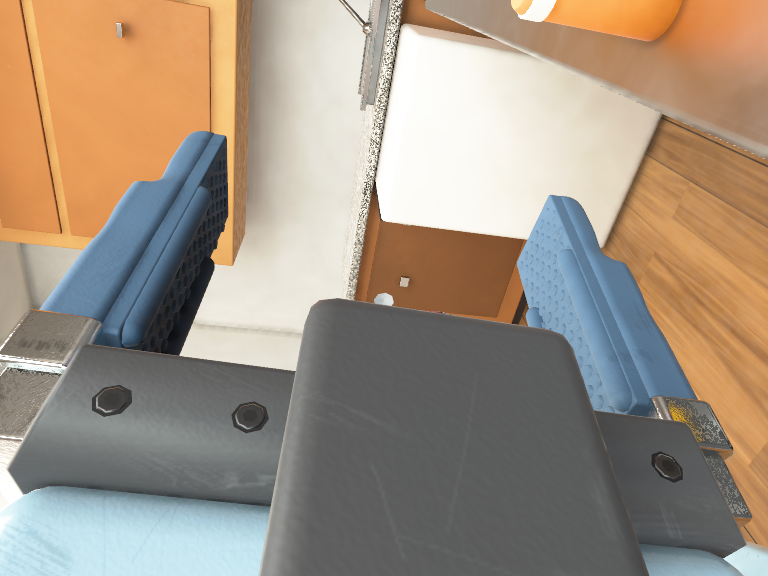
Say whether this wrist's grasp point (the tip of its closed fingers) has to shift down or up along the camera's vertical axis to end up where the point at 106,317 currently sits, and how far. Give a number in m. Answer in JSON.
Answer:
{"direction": "down", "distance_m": 0.031}

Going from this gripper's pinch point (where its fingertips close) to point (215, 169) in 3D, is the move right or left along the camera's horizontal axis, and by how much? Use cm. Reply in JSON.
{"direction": "left", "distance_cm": 4.5}

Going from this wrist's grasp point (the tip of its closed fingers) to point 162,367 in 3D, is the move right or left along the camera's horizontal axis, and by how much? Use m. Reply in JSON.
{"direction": "left", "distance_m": 0.031}

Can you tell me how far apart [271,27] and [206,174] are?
2614 mm

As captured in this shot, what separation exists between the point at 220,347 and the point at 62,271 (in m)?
1.019

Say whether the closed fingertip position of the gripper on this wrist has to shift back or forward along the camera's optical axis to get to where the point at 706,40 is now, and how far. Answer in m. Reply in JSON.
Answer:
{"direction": "forward", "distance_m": 0.083}

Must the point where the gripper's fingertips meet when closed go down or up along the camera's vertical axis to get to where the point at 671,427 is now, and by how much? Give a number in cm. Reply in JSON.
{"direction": "down", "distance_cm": 4.8}

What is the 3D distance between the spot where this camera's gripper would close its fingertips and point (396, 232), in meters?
2.071

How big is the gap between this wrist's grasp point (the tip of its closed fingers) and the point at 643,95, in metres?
0.210

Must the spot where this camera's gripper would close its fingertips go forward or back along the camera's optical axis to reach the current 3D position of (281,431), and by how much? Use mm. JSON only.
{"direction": "back", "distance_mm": 89}

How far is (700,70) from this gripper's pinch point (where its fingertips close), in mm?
190

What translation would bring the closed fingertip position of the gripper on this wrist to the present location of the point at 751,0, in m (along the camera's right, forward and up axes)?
(0.156, 0.059, 0.097)

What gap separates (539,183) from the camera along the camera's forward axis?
5.670 feet

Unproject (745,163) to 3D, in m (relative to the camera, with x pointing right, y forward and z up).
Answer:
(0.931, 1.302, 0.321)

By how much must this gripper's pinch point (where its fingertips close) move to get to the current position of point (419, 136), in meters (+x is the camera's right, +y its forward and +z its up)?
(0.113, 1.459, 0.458)

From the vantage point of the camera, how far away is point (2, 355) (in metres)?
0.077

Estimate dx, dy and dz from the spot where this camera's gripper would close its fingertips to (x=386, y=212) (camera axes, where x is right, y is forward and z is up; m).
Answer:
(0.008, 1.592, 0.235)

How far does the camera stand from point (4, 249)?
2745 mm

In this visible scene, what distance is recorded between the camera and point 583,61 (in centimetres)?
35.5

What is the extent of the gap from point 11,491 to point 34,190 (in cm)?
263.0
